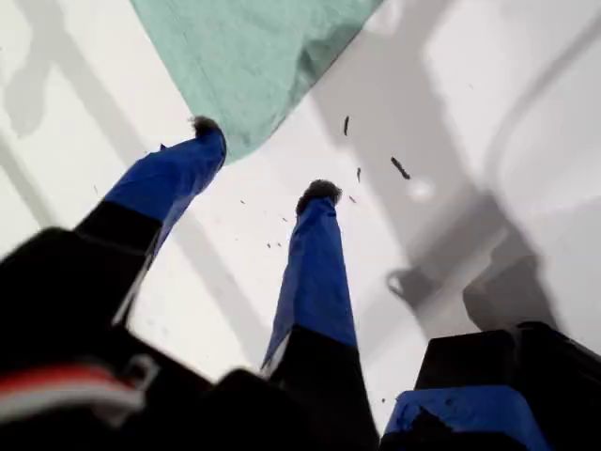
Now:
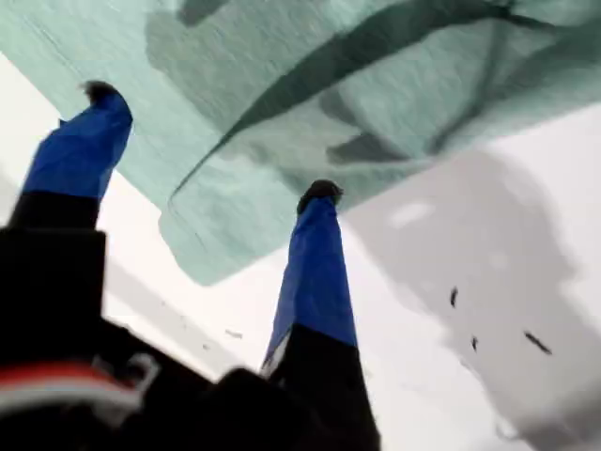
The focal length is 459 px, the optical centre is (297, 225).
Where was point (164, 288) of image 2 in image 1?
[161, 125]
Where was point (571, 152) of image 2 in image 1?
out of view
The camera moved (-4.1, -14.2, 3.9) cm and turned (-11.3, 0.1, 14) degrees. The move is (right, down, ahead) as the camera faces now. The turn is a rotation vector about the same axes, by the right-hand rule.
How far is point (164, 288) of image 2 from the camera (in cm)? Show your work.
Same point in image 1: (161, 125)
Lens distortion: small
With the camera's turn undone = (161, 125) rotated by (11.3, -0.1, -14) degrees = (119, 65)
Parallax in y = 65 − 288 = -223 px
Pixels from centre = 65 − 225 = -160 px
Depth = (focal length × move down − pixels from centre × move ahead) / parallax = (459 × (-14.2) − (-160) × 3.9) / (-223) = (-6517.8 − (-624)) / (-223) = -5893.8 / (-223) = 26.4 cm
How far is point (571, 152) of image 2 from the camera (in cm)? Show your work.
Same point in image 1: out of view, so can't triangulate
Depth by eye ≈ 14.3 cm
